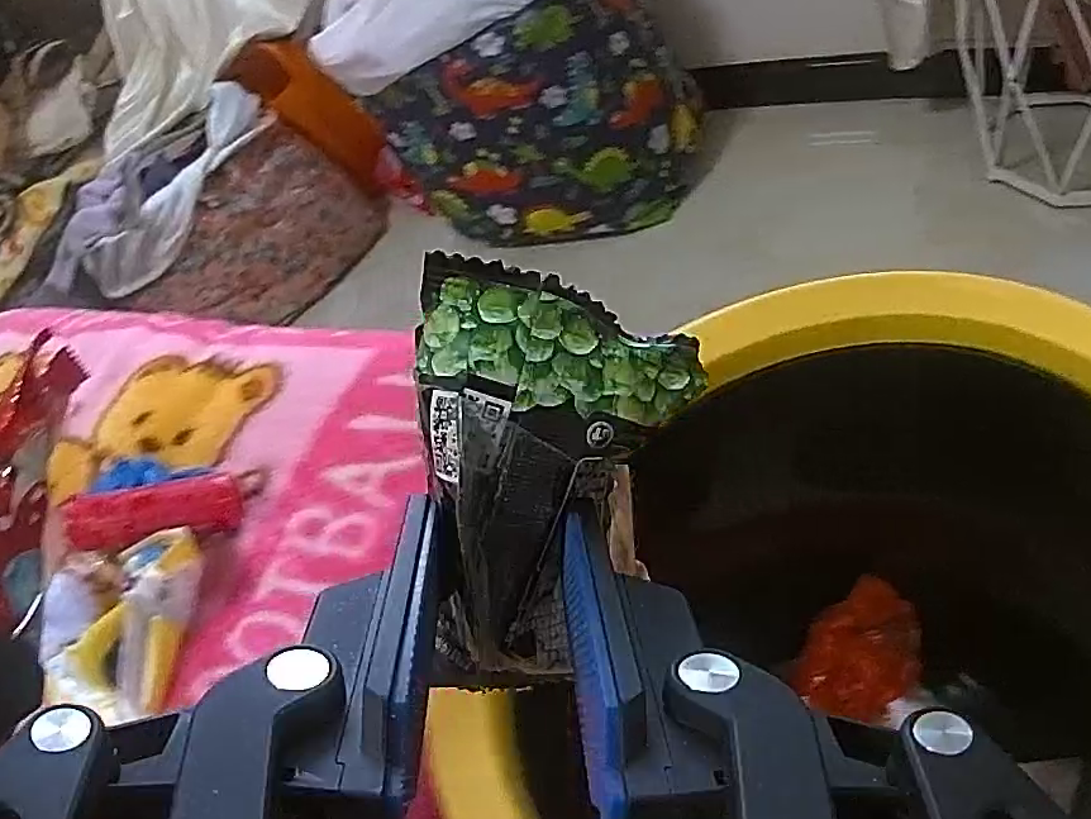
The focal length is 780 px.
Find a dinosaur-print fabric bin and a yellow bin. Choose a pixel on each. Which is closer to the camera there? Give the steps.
Dinosaur-print fabric bin: at (558, 125), depth: about 115.2 cm
Yellow bin: at (1078, 525), depth: about 23.6 cm
Compare the depths: 23.6 < 115.2
Answer: yellow bin
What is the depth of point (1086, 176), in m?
0.910
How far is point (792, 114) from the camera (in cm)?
137.1
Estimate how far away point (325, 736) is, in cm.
7.3
